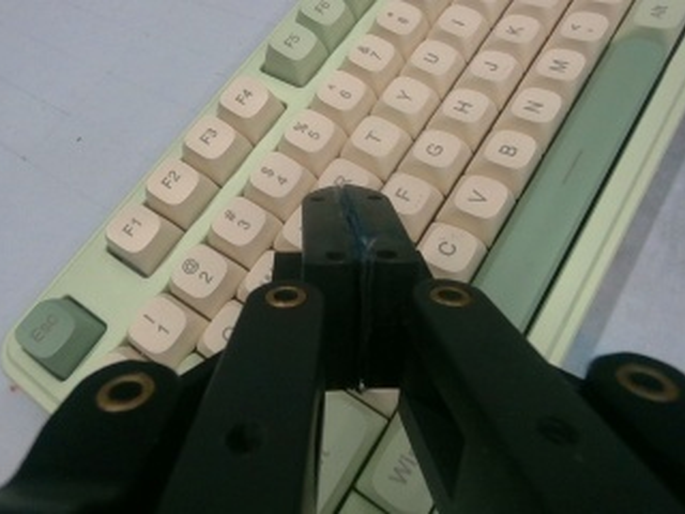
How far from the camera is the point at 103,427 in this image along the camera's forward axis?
2.15 inches

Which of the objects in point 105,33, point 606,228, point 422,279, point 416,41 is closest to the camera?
point 422,279

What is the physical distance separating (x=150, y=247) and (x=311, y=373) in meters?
0.10

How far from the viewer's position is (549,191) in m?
0.14

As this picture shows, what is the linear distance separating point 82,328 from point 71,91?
6.21 inches

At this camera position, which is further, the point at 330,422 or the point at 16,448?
the point at 16,448

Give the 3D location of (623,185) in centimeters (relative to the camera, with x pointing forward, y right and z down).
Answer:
(14.2, 8.3, -2.1)

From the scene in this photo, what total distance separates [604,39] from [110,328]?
0.18 meters

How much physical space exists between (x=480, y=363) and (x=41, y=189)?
213 mm

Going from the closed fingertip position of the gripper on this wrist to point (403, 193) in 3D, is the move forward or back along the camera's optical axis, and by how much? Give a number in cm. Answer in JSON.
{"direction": "forward", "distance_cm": 3.2}

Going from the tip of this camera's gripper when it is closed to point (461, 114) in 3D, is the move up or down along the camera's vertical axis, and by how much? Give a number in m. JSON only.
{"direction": "up", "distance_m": 0.041}

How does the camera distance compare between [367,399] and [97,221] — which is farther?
[97,221]

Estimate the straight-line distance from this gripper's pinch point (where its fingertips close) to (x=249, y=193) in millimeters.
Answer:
49

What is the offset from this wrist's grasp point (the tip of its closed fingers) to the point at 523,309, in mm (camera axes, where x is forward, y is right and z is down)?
(16, 48, 18)

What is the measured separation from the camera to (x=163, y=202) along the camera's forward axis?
141 mm

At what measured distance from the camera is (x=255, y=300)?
0.07 metres

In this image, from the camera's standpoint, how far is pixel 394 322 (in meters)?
0.09

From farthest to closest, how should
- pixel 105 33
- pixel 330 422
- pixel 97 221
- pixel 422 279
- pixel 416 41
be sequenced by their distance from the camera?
pixel 105 33 → pixel 97 221 → pixel 416 41 → pixel 330 422 → pixel 422 279

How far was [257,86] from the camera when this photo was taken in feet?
0.51

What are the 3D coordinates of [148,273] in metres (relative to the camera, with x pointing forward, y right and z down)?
(0.141, -0.060, 0.005)

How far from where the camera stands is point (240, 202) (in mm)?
140

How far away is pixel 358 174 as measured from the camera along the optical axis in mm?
144

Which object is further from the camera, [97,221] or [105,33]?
[105,33]

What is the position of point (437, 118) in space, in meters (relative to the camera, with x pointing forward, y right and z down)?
(0.151, 0.030, -0.044)

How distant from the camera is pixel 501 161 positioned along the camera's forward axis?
140mm

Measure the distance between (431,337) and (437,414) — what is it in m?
0.01

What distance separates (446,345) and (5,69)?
0.29 meters
